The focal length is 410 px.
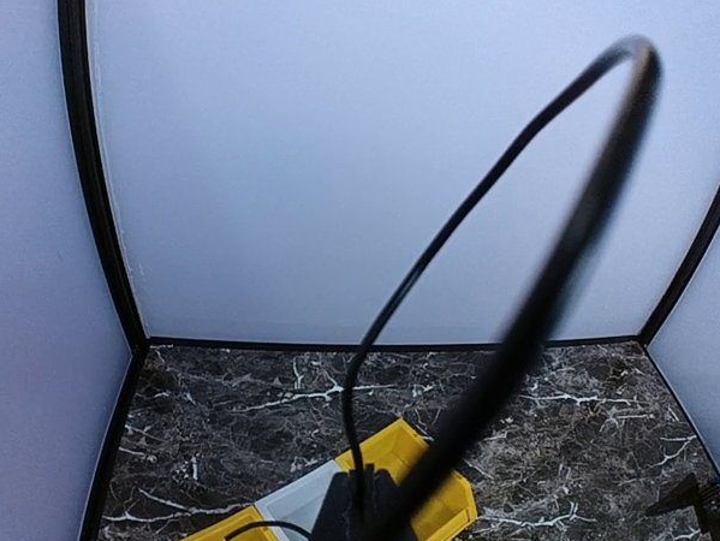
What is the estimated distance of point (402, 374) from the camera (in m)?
0.73

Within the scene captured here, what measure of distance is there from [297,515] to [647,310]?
913mm

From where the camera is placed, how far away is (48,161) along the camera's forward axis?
1.387 ft

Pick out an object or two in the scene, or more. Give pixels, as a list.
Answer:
- thin black cable (528,134)

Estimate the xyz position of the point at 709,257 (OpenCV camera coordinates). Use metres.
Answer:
(0.808, -0.028, 0.714)

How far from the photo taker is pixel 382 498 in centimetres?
7.7

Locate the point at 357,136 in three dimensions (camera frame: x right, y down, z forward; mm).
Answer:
(-3, -188, 559)

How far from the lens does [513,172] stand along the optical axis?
24.13 inches

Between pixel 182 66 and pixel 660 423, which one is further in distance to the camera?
pixel 660 423

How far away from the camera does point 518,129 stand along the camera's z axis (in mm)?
569

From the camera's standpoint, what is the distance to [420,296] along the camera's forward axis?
2.440 feet

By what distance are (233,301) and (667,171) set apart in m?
0.86

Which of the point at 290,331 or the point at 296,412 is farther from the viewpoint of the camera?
the point at 290,331

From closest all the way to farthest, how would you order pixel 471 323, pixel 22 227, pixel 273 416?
pixel 22 227 → pixel 273 416 → pixel 471 323

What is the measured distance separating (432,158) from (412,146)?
36mm

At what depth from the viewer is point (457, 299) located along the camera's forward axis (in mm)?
760

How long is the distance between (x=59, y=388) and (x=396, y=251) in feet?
1.85

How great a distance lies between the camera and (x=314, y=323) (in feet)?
2.50
